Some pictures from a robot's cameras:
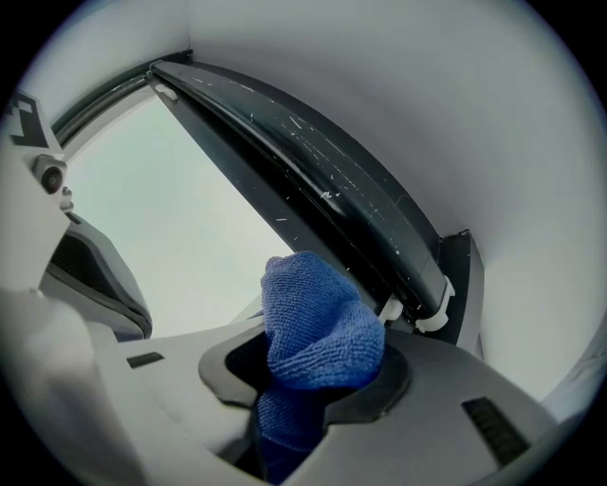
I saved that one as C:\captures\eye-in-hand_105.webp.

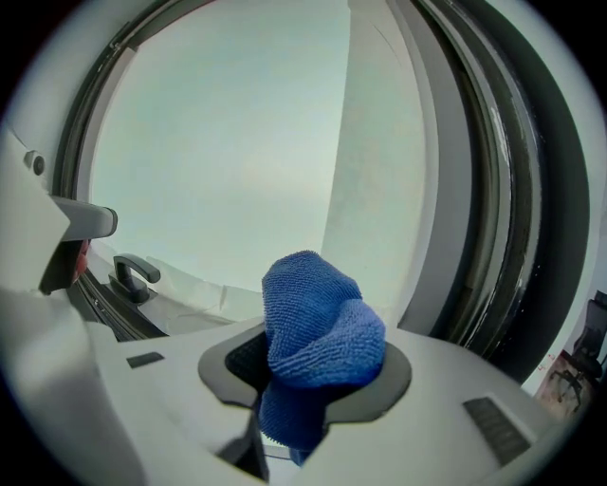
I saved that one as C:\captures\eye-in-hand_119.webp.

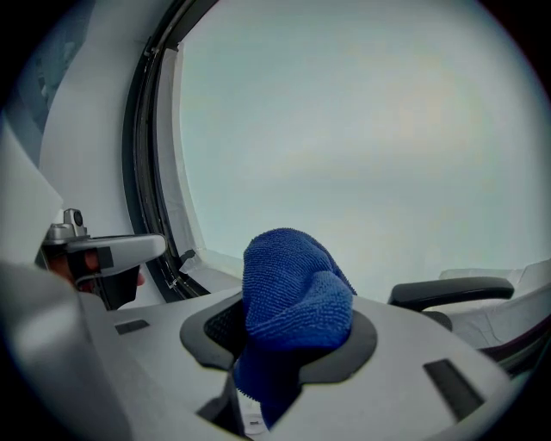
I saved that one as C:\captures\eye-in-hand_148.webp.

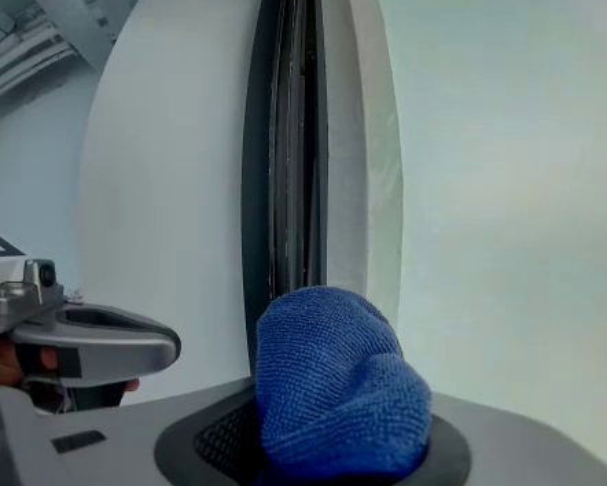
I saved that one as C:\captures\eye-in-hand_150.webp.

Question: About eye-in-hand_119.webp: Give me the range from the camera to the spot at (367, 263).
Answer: 13.0 cm

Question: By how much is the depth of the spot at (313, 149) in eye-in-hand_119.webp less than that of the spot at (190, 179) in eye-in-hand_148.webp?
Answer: 11.9 cm

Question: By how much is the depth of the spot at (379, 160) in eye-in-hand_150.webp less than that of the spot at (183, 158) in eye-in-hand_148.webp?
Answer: 4.8 cm

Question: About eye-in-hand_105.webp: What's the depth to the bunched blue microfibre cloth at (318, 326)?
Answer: 7.0 cm

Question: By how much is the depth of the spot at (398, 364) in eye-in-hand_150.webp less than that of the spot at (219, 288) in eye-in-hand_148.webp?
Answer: 16.2 cm

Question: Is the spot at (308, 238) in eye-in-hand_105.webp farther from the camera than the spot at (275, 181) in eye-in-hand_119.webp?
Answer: no

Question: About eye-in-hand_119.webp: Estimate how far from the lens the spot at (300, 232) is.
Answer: 13.5 cm

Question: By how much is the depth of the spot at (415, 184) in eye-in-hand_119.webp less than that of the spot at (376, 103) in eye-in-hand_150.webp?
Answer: 7.5 cm

